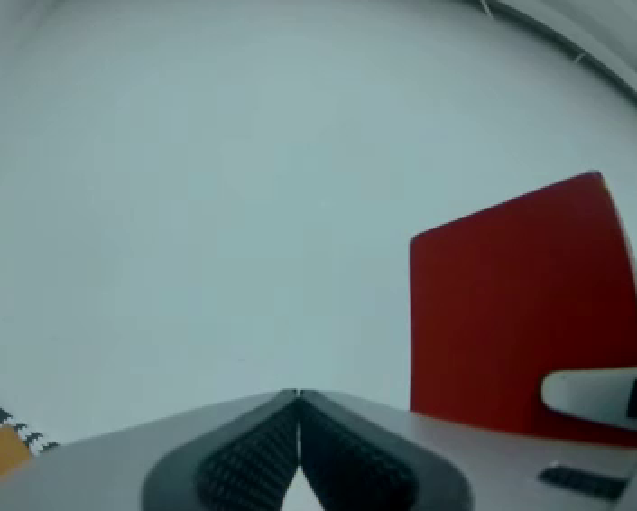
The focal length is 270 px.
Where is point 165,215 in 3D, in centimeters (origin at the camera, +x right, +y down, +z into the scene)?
(-40.9, -10.8, 66.2)

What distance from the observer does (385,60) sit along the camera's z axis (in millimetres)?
847

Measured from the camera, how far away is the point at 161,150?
69.9 centimetres

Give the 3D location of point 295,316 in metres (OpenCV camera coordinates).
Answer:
(-0.056, 0.148, 0.640)

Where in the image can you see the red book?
(527, 291)

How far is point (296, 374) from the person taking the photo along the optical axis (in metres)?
0.606

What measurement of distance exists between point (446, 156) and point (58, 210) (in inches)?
47.44

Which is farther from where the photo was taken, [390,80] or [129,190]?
[390,80]

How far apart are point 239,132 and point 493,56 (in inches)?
44.84

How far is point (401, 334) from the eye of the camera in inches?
25.35

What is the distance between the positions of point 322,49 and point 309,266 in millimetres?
775

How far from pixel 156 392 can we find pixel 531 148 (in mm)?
1413

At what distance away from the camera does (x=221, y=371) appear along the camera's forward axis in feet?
1.942

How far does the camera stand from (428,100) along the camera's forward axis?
82.2 cm

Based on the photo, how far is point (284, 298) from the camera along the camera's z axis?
0.647 meters

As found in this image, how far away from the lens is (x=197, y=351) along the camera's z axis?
59.8cm
